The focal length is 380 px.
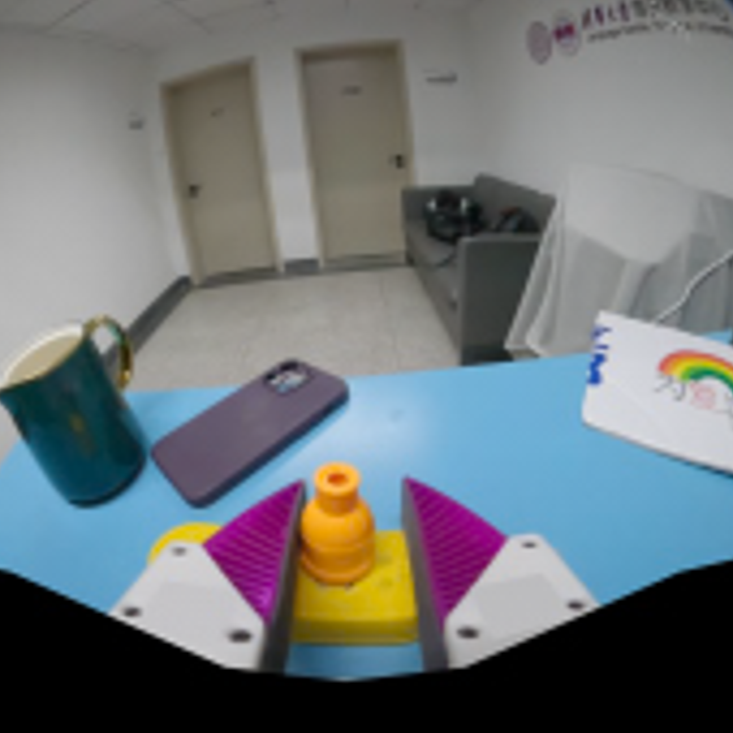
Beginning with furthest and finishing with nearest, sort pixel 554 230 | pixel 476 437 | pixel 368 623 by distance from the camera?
pixel 554 230 → pixel 476 437 → pixel 368 623

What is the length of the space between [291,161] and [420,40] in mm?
1643

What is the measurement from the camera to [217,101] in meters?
2.56

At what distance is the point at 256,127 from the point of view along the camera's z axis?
270.8cm

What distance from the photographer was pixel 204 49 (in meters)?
2.18

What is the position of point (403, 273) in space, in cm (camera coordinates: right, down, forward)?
(31.6, -78.2, 313.0)

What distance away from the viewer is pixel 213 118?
8.660ft

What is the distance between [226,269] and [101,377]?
3539mm

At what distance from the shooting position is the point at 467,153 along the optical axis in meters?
2.88

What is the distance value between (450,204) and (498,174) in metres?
0.62

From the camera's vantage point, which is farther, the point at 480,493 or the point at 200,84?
the point at 200,84

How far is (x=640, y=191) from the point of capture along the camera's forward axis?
0.64m

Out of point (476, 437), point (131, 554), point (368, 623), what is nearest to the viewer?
point (368, 623)

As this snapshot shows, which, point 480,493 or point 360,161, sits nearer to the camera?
point 480,493

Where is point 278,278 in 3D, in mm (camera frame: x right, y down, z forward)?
(-799, -798, 3296)

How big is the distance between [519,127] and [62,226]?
3.10 m

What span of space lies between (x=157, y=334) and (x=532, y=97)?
3150mm

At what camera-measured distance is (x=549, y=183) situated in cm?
195.2

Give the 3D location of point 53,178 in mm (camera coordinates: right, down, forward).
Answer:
(-1888, -1101, 1444)

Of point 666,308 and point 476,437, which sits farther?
point 666,308

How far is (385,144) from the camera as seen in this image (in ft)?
9.49

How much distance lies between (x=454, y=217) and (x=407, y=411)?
2.36 m

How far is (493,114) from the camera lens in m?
2.37
